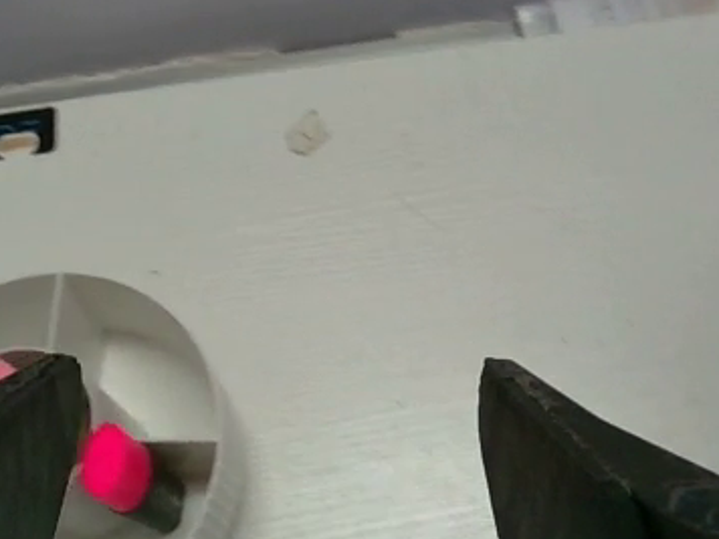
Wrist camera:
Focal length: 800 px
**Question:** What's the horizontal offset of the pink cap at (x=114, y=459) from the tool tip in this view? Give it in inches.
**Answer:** 2.4 left

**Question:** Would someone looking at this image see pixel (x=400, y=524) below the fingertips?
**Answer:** yes

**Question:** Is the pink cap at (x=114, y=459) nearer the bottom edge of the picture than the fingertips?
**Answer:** yes

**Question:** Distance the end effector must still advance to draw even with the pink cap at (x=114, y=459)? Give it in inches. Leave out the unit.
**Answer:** 1.8

